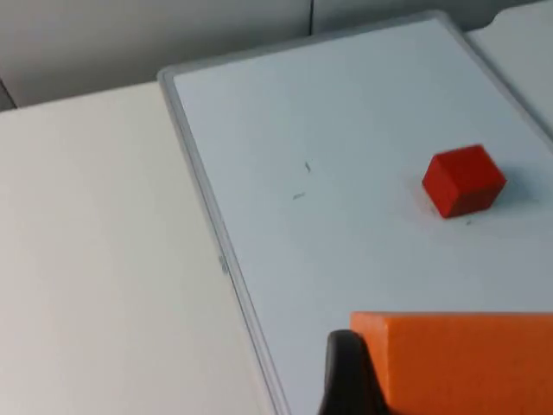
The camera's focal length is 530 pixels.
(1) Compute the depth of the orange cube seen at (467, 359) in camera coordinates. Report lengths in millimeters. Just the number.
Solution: 90
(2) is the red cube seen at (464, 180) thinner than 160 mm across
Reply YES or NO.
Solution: YES
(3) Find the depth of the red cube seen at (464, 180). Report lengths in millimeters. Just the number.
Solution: 492
